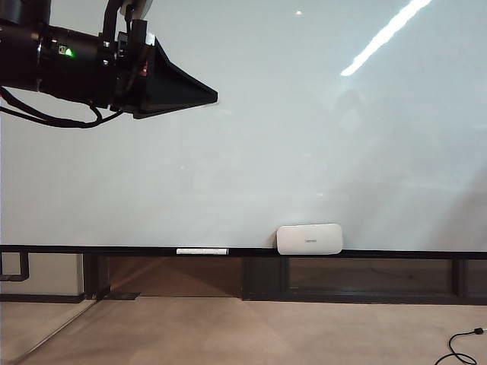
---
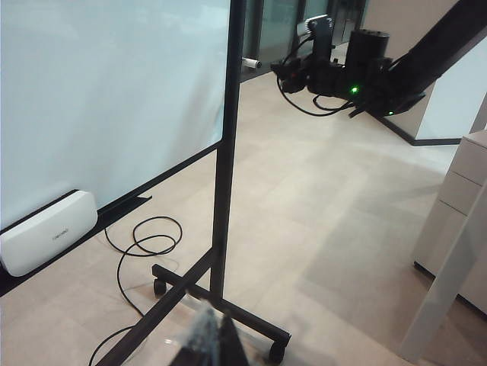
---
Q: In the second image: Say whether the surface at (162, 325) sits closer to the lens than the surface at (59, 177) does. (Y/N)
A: N
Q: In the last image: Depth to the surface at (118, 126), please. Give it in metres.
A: 0.514
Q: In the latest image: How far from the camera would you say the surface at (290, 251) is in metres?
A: 1.482
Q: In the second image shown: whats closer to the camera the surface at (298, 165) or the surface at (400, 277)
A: surface at (400, 277)
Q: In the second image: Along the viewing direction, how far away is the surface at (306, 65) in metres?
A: 0.632
